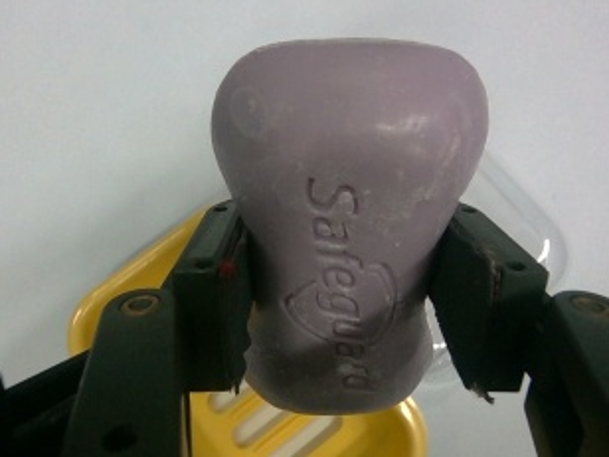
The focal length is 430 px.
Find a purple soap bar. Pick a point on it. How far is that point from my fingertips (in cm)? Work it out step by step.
Where the fingertips would meet: pixel (337, 248), depth ≈ 11.4 cm
Purple soap bar: pixel (350, 115), depth ≈ 7.4 cm
Ahead = object depth - fingertip depth = 7.4 - 11.4 = -4.0 cm
Right of the fingertips ≈ -0.1 cm
Down from the fingertips ≈ -2.5 cm
Total distance = √(ahead² + right² + down²) = √((-4.0)² + (-0.1)² + (-2.5)²) = 4.7 cm
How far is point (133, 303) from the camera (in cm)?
7.2
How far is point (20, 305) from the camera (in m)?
0.201
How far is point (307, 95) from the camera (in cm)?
7.5
